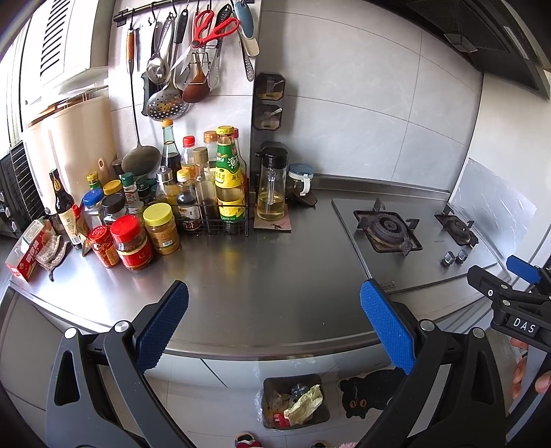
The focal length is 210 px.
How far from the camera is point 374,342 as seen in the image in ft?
1.10

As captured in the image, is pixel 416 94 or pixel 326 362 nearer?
pixel 326 362

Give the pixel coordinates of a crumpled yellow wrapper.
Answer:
[305, 403]

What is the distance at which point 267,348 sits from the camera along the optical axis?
318 millimetres

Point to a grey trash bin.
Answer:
[272,422]

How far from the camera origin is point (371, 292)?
98 millimetres

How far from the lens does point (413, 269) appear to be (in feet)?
1.55

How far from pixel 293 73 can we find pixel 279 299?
0.64 metres

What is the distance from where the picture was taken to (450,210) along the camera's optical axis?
0.70 metres

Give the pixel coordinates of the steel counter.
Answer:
(269, 276)

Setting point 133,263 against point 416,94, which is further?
point 416,94

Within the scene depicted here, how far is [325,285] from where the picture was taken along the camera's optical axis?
439 mm

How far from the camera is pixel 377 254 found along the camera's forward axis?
51.4 cm

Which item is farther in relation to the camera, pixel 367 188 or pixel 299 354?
pixel 367 188

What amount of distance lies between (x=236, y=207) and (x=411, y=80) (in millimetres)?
789

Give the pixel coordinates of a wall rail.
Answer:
(163, 2)

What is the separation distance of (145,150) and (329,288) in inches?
23.08

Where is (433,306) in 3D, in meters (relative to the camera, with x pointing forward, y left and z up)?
(0.385, -0.388, -0.208)

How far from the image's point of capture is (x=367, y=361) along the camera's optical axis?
608 millimetres

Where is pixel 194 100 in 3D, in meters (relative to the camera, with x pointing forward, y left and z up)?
(0.428, 0.198, 0.294)

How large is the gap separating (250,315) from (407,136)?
845 mm

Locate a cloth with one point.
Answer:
(50, 251)
